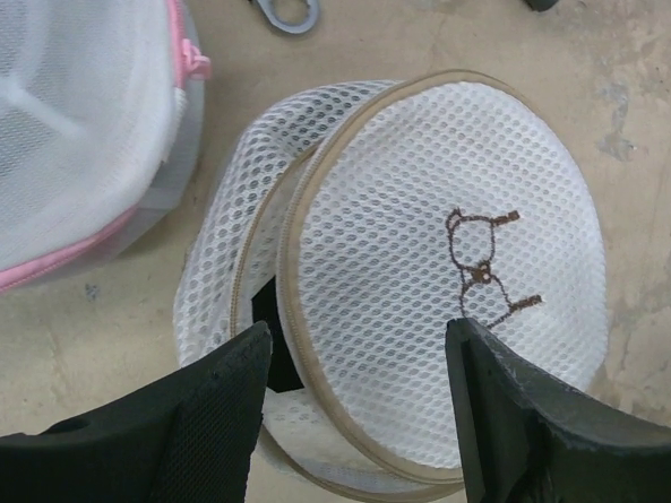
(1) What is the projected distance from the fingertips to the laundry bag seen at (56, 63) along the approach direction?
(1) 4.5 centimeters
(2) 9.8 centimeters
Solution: (1) 4.5 centimeters
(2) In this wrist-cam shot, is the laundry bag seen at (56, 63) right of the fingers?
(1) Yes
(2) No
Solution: (2) No
